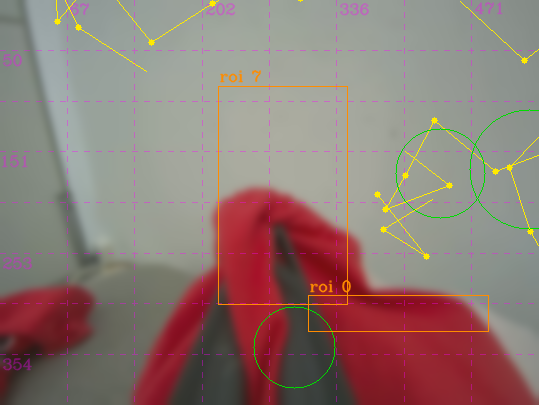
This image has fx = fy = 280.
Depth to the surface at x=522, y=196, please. 27.9 cm
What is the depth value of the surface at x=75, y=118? 84.7 cm
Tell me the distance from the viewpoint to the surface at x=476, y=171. 30.1 cm
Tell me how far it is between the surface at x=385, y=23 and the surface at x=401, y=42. 3.0 cm
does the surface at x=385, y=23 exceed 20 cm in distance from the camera Yes
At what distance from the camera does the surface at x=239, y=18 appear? 44.6 cm
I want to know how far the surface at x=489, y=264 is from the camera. 30.6 cm
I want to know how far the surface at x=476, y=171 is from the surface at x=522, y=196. 5.1 cm
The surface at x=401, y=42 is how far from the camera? 32.3 cm
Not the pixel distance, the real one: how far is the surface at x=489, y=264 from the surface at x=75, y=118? 104.6 cm
